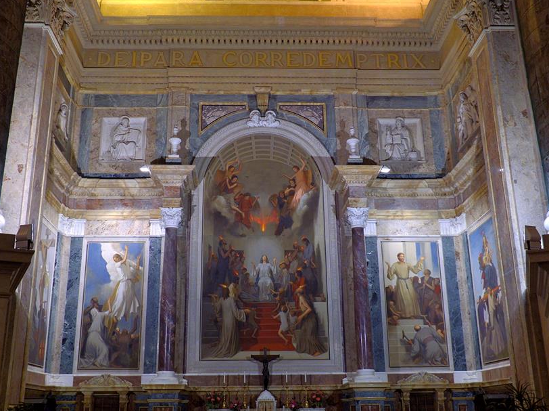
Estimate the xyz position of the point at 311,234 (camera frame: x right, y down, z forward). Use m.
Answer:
(1.01, 0.80, 17.49)

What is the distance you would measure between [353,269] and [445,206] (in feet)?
10.4

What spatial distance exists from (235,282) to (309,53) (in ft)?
22.5

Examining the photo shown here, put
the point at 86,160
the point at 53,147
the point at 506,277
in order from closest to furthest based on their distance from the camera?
the point at 506,277, the point at 53,147, the point at 86,160

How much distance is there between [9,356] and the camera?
1023 cm

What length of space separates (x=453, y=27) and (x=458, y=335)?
810cm

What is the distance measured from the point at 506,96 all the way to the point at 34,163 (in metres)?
9.07

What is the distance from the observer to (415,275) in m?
16.7

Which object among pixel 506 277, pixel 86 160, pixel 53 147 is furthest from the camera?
pixel 86 160

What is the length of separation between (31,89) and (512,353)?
1017 cm

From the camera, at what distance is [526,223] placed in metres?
11.5

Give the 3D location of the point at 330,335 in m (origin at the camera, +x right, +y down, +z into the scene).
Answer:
(1.44, 3.35, 16.43)

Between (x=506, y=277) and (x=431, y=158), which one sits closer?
(x=506, y=277)

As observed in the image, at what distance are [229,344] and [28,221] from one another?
22.7 ft

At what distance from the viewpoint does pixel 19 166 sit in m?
11.3

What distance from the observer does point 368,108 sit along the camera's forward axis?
18101mm

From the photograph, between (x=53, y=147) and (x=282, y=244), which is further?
(x=282, y=244)

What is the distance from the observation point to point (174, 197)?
53.4ft

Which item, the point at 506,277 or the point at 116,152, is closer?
the point at 506,277

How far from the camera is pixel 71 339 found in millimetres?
15572

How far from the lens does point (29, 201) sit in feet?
36.9

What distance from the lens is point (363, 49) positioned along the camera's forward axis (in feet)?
60.5

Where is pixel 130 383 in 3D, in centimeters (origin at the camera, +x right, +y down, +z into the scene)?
(-347, 429, 1528)
